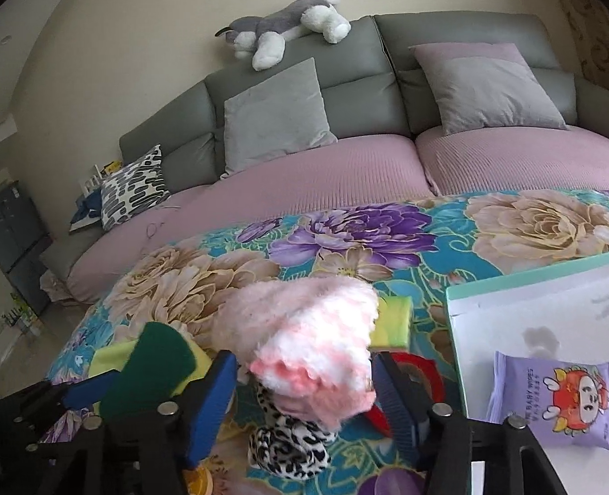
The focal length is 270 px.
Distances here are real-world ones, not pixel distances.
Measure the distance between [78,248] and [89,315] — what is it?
1.03 meters

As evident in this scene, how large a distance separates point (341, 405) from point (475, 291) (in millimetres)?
127

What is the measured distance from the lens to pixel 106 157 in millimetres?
1530

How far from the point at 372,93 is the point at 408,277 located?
2.685 feet

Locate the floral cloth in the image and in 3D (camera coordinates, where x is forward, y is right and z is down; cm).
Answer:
[386,235], at (30.1, 9.3, -1.5)

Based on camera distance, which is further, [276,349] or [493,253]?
[493,253]

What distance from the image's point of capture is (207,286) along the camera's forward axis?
0.33 meters

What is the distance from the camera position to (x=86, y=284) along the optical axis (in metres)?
0.89

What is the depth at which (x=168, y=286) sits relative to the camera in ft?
1.20

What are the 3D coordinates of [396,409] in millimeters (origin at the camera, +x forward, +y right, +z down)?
(77, 32, 54)

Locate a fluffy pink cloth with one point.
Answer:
[309, 338]

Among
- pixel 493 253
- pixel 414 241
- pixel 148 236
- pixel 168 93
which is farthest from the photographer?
pixel 168 93

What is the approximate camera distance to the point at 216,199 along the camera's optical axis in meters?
0.69

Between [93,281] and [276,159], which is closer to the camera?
[276,159]

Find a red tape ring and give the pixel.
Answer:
[426,369]

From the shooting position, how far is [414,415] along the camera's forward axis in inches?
2.59

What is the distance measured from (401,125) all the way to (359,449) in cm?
93.1

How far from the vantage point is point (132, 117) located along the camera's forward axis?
4.463ft

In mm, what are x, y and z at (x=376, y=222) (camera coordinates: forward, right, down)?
(329, 88, -32)

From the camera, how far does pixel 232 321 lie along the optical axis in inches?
6.60
